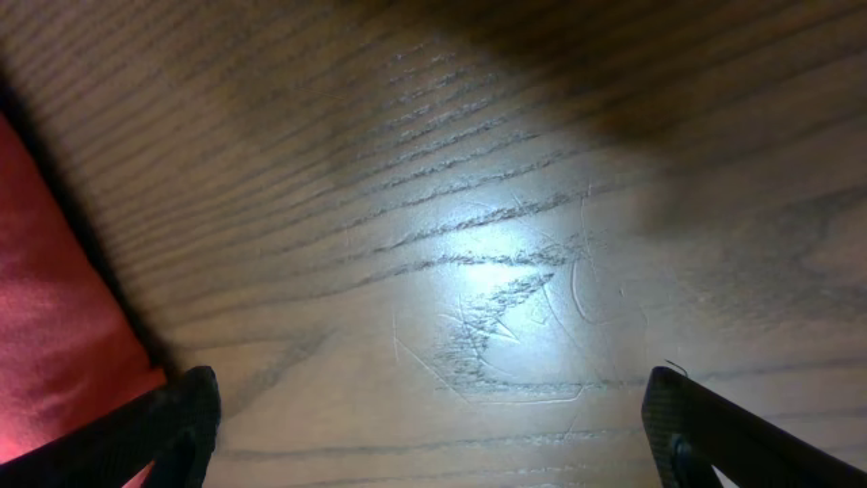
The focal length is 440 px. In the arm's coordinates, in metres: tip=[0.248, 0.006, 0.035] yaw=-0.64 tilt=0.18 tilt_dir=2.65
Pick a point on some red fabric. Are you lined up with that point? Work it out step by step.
Red fabric: at (76, 370)
Spot straight below the gripper: (458, 284)
Offset right in the image ≈ -0.133 m
Offset up in the image ≈ -0.037 m
Image right, in the arm's axes = (cos(yaw), sin(yaw)) = (cos(-0.64), sin(-0.64)) = (0.802, -0.597)
Image up, in the arm's axes = (-sin(yaw), cos(yaw)) = (0.597, 0.802)
Move = offset right × image right + offset up × image up = -0.133 × (0.802, -0.597) + (-0.037) × (0.597, 0.802) = (-0.129, 0.050) m
New position = tip + move = (0.248, 0.006) + (-0.129, 0.050) = (0.119, 0.056) m
Length of the move = √((-0.129)² + 0.050²) = 0.138 m
Lined up (within 0.02 m)? 0.138 ≥ 0.02, so no
